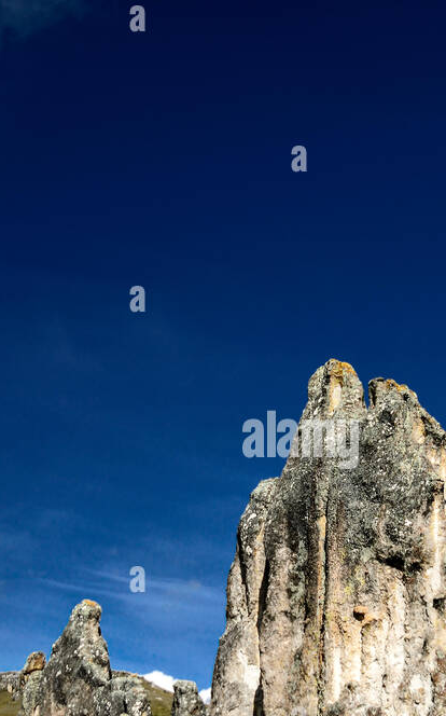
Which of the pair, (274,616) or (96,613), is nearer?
(274,616)

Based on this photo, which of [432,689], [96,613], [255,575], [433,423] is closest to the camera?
[432,689]

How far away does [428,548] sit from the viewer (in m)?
43.3

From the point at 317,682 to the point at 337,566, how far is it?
6.39m

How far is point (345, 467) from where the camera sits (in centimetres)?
4752

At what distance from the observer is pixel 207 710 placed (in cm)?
5763

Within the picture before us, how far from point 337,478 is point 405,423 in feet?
16.6

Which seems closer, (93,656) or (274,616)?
(274,616)

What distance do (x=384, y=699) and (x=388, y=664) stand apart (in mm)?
1769

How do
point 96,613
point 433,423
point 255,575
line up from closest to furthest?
point 433,423
point 255,575
point 96,613

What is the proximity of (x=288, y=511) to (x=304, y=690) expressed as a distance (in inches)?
441

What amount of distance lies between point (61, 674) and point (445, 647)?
115ft

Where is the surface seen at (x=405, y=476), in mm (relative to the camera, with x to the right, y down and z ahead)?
(10072, 6566, 45300)

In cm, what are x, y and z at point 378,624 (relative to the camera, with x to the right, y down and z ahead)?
(814, 1403, 4214)

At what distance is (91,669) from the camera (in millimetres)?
62460

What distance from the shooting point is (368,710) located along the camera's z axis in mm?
40189

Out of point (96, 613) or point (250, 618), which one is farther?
point (96, 613)

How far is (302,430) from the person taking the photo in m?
52.7

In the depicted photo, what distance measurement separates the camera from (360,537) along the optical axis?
145ft

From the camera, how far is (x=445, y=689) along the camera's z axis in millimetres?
39531

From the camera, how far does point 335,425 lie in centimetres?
5019

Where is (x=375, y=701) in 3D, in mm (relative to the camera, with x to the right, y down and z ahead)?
(7721, 17509, 40346)

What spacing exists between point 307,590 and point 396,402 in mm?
12212
